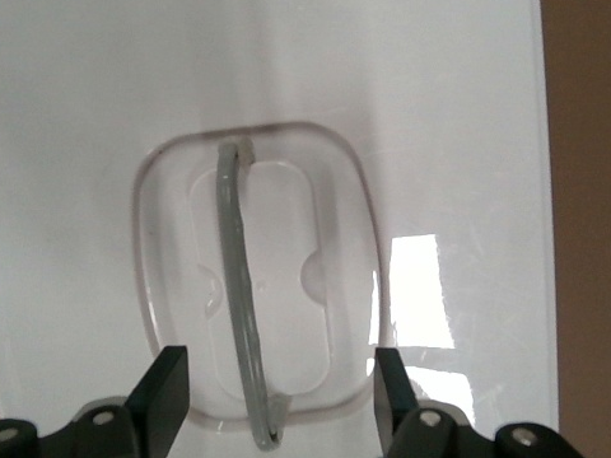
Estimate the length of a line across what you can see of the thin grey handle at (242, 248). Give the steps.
True span ≈ 11.0 cm
Edges: (227, 141), (272, 448)
Span in pixels = sqrt((272 - 227)^2 + (448 - 141)^2) = 310 px
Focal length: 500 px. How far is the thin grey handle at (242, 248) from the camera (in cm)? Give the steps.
Distance from the camera = focal length * true span / span in pixels = 500 * 11.0 / 310 = 17.7 cm
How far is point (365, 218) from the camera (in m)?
0.19
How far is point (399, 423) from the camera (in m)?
0.12
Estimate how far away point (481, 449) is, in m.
0.11
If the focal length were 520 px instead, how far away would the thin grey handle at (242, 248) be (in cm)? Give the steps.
Distance from the camera = focal length * true span / span in pixels = 520 * 11.0 / 310 = 18.5 cm
